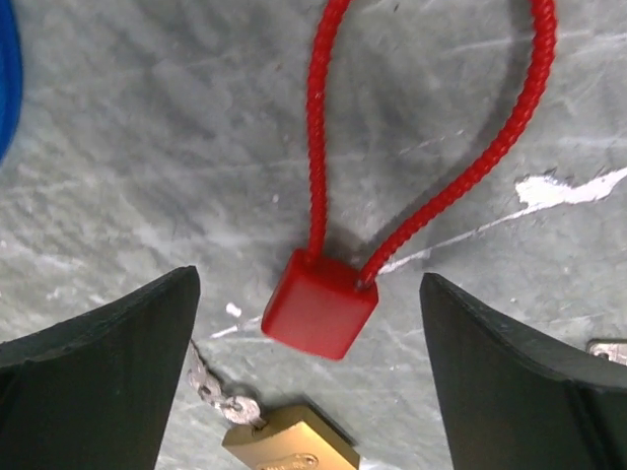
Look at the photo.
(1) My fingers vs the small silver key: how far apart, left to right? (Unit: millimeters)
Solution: right by 115mm
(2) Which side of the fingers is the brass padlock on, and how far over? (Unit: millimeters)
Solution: left by 8mm
